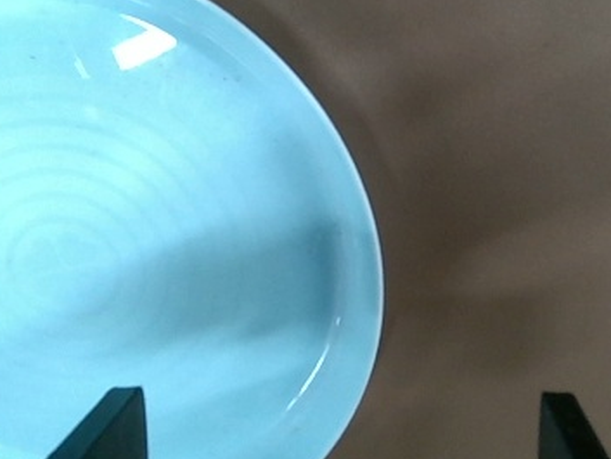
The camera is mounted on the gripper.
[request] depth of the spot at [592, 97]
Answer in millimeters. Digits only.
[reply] 181
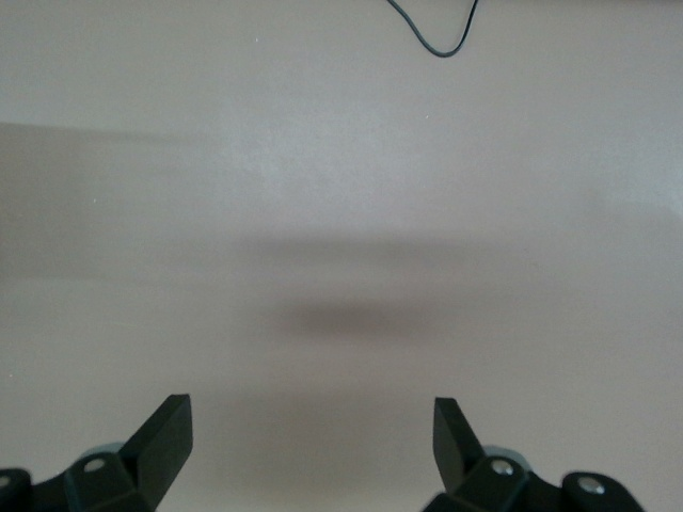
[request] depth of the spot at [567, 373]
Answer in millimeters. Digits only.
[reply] 528
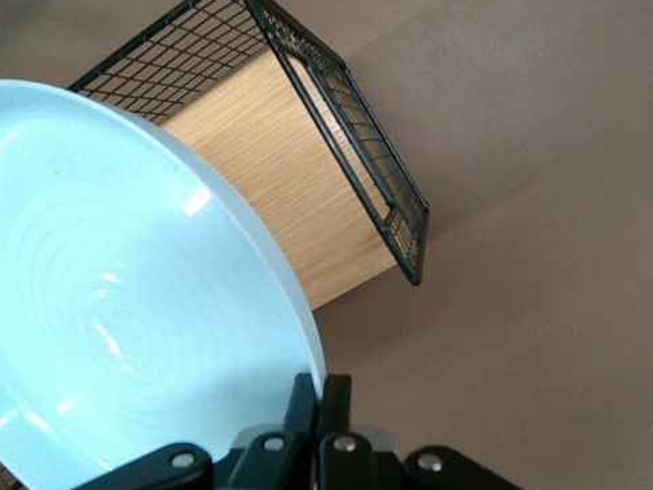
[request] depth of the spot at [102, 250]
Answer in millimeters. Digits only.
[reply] 180
